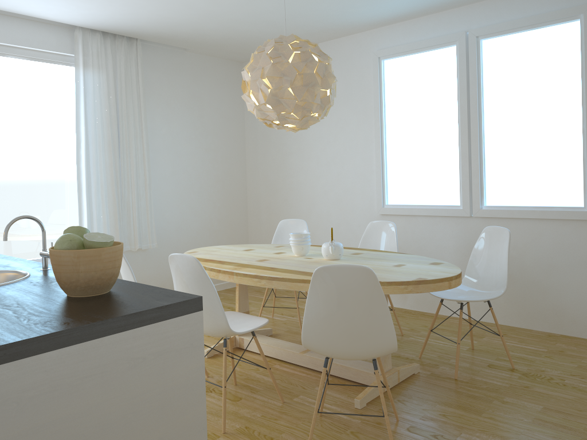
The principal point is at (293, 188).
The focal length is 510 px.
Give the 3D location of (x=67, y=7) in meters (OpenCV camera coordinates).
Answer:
(-1.82, -1.45, 4.08)

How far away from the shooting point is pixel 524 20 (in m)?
3.98

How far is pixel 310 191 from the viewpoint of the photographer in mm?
5552

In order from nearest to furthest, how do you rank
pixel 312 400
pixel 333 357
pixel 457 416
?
pixel 333 357 → pixel 457 416 → pixel 312 400

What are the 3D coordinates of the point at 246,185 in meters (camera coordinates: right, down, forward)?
(-0.58, -0.03, 6.21)

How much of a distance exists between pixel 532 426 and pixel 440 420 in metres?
0.44

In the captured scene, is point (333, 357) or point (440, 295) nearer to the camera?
point (333, 357)

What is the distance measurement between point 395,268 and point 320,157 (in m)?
2.63

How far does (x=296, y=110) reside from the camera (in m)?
3.18

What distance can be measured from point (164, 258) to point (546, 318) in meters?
3.61

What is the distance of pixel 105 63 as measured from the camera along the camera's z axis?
4.79 meters

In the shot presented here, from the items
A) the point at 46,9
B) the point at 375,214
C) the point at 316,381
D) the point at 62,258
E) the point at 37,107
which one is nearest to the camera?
the point at 62,258

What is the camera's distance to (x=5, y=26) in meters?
4.21

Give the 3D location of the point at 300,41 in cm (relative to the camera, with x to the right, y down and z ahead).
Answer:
(5, -93, 322)

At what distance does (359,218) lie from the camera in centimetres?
514

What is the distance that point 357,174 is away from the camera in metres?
5.13

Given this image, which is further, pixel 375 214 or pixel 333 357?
pixel 375 214

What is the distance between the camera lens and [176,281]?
2.71 meters

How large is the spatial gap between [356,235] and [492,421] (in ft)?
8.86

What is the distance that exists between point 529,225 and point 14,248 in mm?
4279

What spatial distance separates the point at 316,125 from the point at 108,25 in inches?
88.8

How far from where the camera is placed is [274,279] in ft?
9.30

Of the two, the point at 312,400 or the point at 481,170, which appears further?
the point at 481,170
